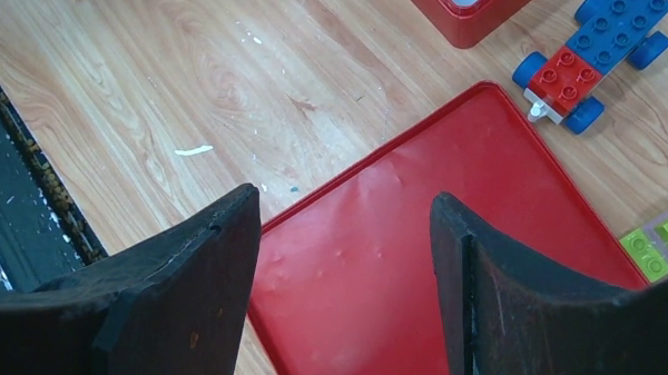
Question: Suppose the planner mirrors the frame horizontally. Which side, right or left, holds the red box located at <467, 22>?
Answer: left

Question: Seen from the wrist camera, if a straight sideways move brings the gripper against the blue block located at <615, 30>, which side of the blue block located at <615, 30>, right or left, stays untouched?
Answer: right

Question: To blur out the part of the red box located at <467, 22> for privacy, which half of the image should I blur, right or left?
Answer: right

